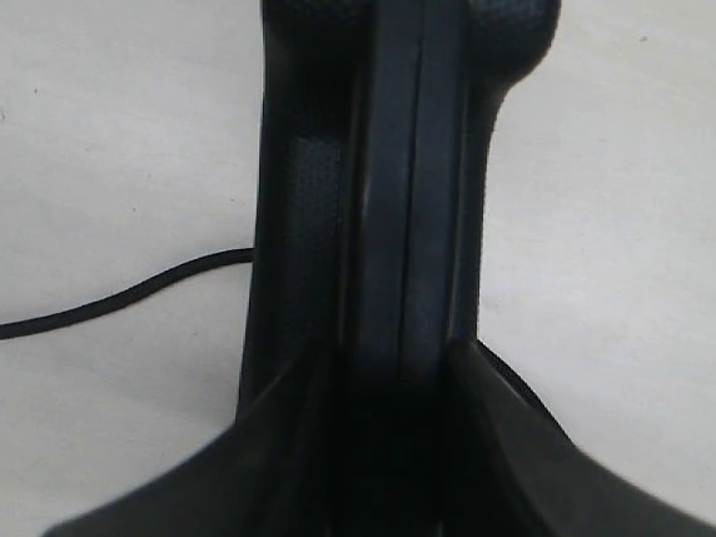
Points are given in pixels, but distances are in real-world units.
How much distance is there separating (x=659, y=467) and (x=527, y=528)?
1.048 ft

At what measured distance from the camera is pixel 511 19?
0.386ft

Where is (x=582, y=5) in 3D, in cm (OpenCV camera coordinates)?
(11.6, -13.5, 31.3)

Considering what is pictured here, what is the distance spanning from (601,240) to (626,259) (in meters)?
0.02

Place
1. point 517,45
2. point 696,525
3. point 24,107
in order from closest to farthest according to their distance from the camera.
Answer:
point 696,525, point 517,45, point 24,107

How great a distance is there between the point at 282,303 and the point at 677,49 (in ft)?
0.93

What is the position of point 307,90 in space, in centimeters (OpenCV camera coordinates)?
(-1.1, -3.9, 13.4)

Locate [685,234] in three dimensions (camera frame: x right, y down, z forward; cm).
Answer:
(17.3, -1.8, 32.6)

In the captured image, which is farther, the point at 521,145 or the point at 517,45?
the point at 521,145

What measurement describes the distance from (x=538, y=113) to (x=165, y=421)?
23.8 centimetres

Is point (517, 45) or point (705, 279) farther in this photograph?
point (705, 279)

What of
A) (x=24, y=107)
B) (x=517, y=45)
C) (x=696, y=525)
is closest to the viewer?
(x=696, y=525)

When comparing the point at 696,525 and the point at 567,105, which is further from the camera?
the point at 567,105

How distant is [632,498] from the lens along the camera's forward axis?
67mm

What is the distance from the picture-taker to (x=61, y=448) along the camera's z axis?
28.9 centimetres

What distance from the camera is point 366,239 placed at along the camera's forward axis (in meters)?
0.11

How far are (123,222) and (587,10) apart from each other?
0.25 m

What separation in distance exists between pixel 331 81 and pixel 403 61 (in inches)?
0.95

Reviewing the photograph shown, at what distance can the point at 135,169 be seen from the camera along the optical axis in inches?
11.43

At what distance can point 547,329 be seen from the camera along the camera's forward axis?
32.2 centimetres

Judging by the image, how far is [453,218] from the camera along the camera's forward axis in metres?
0.11

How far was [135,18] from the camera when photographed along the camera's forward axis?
285 millimetres

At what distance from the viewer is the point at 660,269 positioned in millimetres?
326
